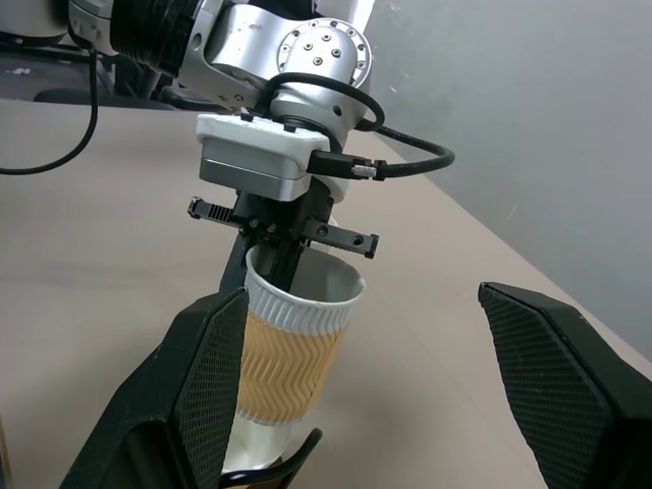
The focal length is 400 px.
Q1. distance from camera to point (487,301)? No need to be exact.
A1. ~10 centimeters.

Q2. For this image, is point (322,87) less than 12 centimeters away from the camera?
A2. No.

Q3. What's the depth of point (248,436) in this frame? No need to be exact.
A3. ~25 centimeters.

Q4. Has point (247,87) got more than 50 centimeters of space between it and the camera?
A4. No.

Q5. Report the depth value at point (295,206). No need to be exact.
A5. ~23 centimeters.

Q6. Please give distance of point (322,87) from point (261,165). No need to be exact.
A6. ~8 centimeters.

